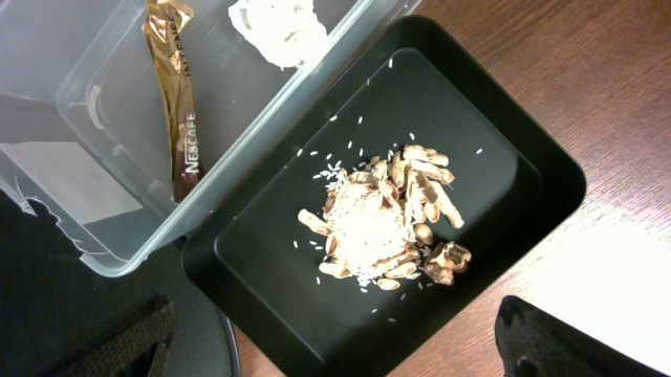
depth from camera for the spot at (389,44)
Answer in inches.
About 10.6 inches.
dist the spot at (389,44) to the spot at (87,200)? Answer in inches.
About 10.0 inches apart.
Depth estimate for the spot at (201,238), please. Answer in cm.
About 29.2 centimetres from the camera.
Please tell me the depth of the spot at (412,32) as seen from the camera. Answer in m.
Somewhere near 0.266 metres.
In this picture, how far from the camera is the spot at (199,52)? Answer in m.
The camera is 0.296 metres from the spot at (199,52).
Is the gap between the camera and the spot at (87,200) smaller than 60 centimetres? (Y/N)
Y
